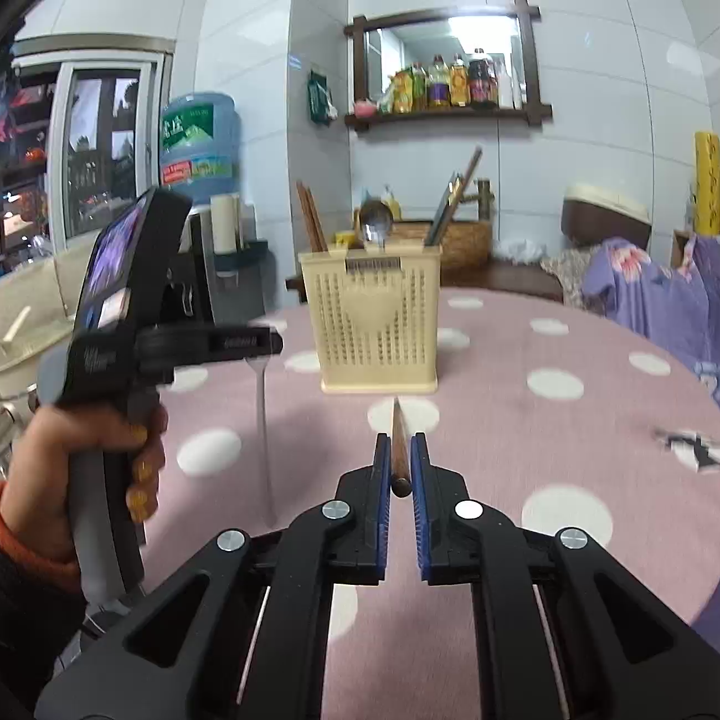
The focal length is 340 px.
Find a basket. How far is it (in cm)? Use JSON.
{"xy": [380, 327], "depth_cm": 34.6}
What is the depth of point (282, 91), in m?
0.782
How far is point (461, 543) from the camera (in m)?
0.068
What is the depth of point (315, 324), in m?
0.348
